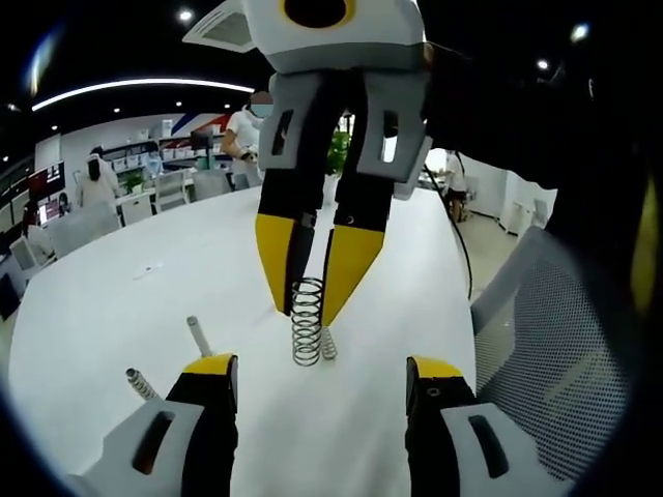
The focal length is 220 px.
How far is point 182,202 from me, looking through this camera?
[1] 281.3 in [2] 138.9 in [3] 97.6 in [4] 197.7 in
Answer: [3]
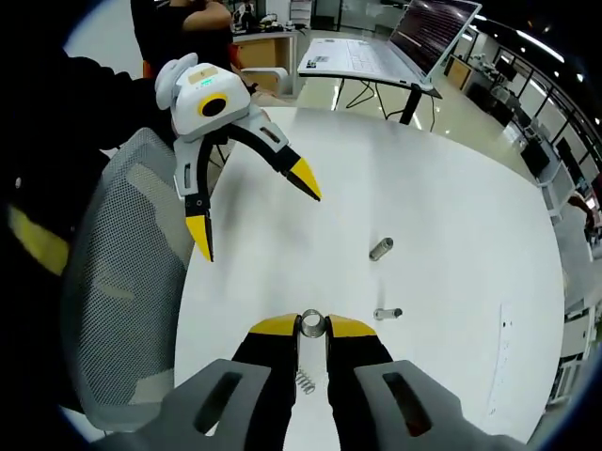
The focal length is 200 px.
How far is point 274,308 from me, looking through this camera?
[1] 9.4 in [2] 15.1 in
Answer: [1]
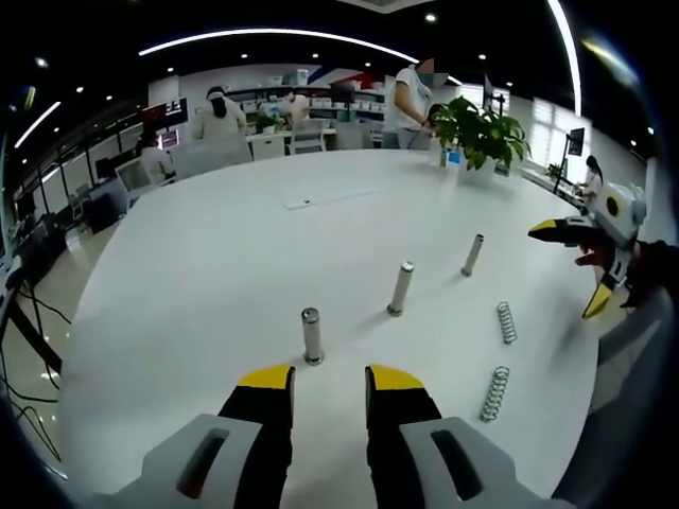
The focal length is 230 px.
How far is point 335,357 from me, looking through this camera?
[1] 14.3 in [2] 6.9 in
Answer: [2]
